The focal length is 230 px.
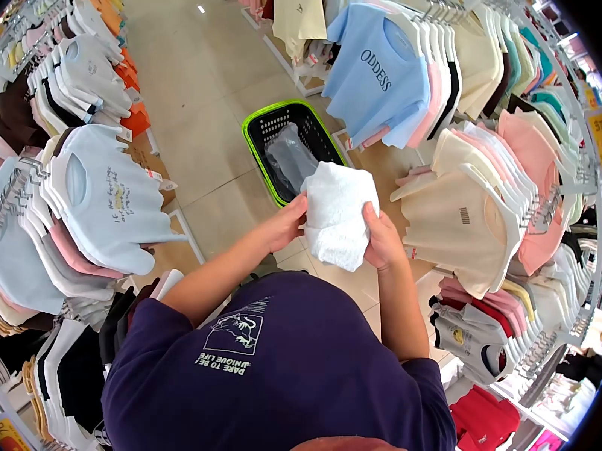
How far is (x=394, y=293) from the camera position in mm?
386

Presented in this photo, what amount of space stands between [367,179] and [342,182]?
4.5 centimetres

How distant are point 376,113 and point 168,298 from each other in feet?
2.54

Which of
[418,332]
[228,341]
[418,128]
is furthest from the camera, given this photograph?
[418,128]

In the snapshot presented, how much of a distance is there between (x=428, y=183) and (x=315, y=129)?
2.035 ft

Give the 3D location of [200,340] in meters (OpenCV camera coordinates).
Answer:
(-0.113, 0.133, 0.222)

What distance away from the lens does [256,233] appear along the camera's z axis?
1.336 ft

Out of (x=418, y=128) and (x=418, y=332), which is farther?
(x=418, y=128)

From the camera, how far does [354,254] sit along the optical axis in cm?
39.0

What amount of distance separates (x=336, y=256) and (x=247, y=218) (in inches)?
42.34

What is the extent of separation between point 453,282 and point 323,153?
897 mm

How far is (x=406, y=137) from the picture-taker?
605 millimetres

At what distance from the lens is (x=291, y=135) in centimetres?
118.0

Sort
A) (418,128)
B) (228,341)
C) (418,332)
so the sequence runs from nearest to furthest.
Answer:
1. (228,341)
2. (418,332)
3. (418,128)

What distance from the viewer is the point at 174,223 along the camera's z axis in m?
1.25

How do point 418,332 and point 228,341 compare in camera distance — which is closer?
point 228,341

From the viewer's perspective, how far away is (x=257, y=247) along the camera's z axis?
16.30 inches

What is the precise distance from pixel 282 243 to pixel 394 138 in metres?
0.47

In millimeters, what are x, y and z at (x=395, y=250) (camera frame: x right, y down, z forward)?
(164, 42, 375)

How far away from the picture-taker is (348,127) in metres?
0.91

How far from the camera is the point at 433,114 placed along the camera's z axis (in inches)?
19.97

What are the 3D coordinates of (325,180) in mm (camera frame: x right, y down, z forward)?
(43, -78, 394)
